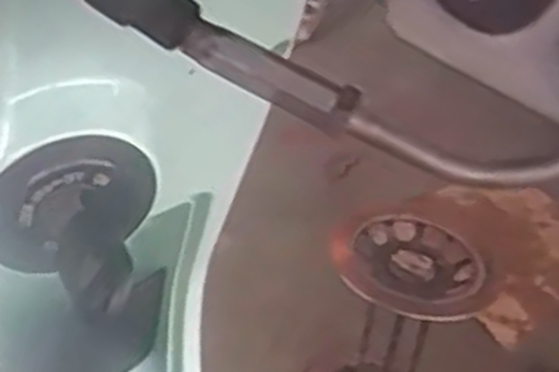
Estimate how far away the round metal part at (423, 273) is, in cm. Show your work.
Endpoints: (336, 239), (492, 298)
Actual size ≈ 20.8 cm
Size in the image = √((492 - 336)² + (298 - 239)²) = 167 px
Focal length ≈ 950 px
Distance from the camera = focal length × actual size / size in the image = 950 × 20.8 / 167 = 118.3 cm
